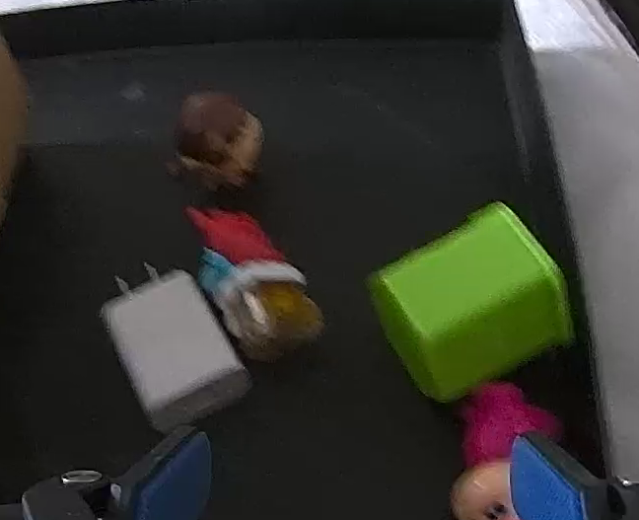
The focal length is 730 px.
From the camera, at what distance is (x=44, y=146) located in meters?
0.336

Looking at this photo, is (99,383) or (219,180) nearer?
(99,383)

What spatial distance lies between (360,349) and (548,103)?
156mm

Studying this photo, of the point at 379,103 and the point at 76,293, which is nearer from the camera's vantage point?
the point at 76,293

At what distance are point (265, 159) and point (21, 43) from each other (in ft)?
0.538

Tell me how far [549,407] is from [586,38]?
0.706 ft

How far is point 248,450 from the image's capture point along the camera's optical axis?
0.799 feet

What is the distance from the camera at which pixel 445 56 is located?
0.356 meters

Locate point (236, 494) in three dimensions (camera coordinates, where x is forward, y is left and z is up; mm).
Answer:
(234, 28, -77)

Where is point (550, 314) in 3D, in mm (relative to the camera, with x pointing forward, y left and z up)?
(228, -74, -17)

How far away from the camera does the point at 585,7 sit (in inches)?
14.82

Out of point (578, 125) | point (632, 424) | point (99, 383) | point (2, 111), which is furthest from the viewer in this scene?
point (578, 125)

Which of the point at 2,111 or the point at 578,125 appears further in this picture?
the point at 578,125

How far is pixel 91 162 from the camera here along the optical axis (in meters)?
0.327

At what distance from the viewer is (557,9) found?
37.6 cm

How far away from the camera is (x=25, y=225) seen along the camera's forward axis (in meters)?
0.307

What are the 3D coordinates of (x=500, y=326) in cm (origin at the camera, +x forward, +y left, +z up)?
(22.5, -5.6, -2.1)

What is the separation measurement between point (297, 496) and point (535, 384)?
0.296 ft

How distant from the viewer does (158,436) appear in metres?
0.247

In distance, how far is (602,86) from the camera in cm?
33.6

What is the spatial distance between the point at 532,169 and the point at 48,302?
208 millimetres

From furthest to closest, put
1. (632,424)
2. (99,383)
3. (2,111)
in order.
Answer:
(2,111) → (99,383) → (632,424)

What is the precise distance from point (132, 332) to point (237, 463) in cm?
5.8
